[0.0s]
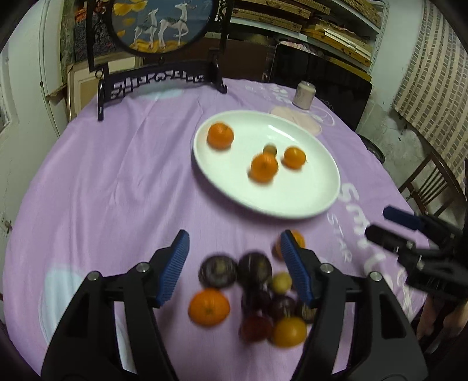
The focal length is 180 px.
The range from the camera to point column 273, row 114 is 456 millimeters.
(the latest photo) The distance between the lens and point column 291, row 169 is 302 millimeters.
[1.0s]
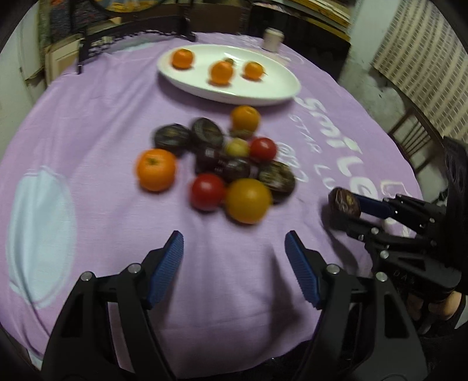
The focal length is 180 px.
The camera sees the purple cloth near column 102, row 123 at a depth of 176 millimeters.
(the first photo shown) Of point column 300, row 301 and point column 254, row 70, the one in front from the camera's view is point column 300, row 301.
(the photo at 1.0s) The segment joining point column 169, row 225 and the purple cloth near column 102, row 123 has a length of 167 millimeters.
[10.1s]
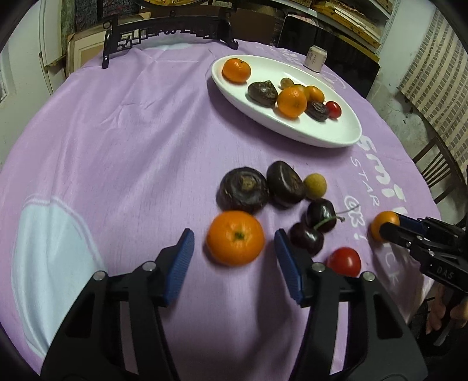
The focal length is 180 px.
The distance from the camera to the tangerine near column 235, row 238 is 103 millimeters.
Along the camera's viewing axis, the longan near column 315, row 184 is 152 millimeters out.
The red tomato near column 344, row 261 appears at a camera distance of 110 millimeters.
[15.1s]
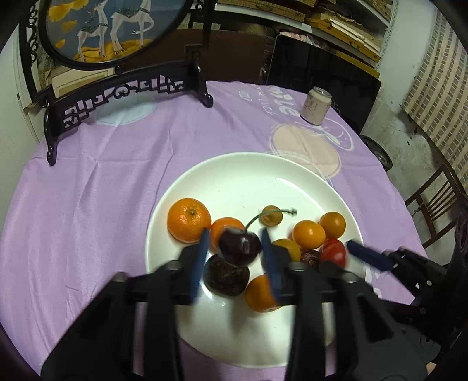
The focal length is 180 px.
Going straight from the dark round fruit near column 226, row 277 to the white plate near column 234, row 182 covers 125 millimeters.
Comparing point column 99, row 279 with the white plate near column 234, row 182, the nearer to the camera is point column 99, row 279.
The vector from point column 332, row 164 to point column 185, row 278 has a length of 338 millimeters.
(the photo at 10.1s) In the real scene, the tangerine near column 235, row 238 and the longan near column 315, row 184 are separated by 94 millimeters, point to point.
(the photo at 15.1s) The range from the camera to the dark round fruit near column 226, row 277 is 142 millimeters.
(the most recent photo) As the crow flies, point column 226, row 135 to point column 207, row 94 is 131 millimeters.
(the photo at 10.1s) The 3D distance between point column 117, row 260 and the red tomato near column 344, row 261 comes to 164 millimeters.
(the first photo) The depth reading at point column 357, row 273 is 195 millimeters.
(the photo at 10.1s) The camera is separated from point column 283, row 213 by 149 millimeters.
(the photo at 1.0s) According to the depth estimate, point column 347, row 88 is 1271 millimeters from the camera.
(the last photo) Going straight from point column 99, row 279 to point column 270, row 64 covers 1133 millimeters.
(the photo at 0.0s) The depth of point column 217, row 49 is 437 millimeters.
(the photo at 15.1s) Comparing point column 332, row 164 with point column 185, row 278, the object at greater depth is point column 332, row 164.
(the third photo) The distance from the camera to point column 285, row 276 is 89 millimeters.
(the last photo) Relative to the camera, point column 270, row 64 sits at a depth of 853 millimeters.
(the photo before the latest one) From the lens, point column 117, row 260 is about 97 millimeters away.
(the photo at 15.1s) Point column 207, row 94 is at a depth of 367 millimeters.
